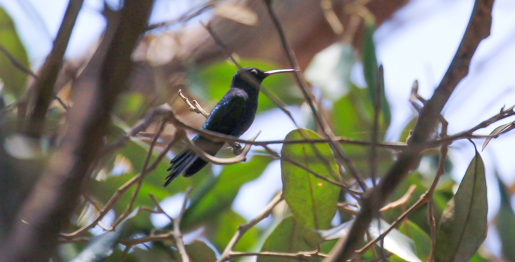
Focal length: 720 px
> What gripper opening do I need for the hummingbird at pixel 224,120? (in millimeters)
Width-wise, the hummingbird at pixel 224,120 comes in at 25 mm.
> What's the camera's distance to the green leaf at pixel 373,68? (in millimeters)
Seen from the camera, the green leaf at pixel 373,68 lies at a depth of 519 mm.
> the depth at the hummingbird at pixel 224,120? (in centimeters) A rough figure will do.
The depth of the hummingbird at pixel 224,120 is 47 cm.
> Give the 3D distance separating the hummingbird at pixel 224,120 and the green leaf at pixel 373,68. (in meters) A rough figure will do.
Measured point to point, the hummingbird at pixel 224,120 and the green leaf at pixel 373,68 are 0.12 m apart.
